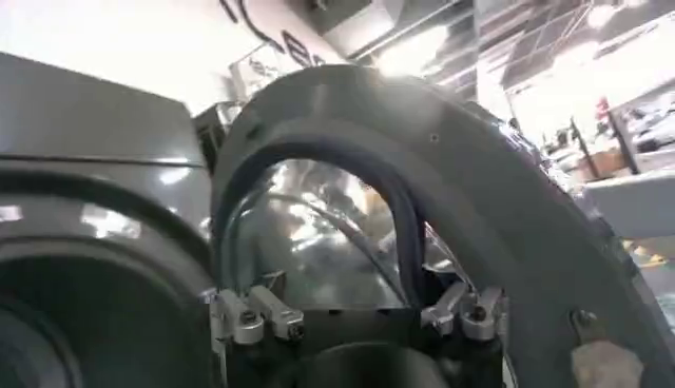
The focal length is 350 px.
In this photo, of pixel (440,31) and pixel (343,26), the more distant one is pixel (440,31).
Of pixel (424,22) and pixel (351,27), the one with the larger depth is pixel (424,22).
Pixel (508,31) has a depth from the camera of 23.1 feet.
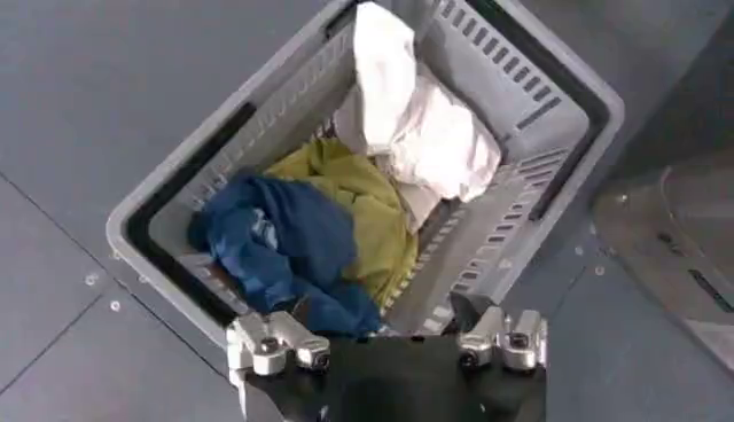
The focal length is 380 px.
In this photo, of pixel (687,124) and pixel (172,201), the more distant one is pixel (687,124).
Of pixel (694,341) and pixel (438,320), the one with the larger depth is pixel (694,341).
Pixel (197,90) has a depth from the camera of 2.0 feet.
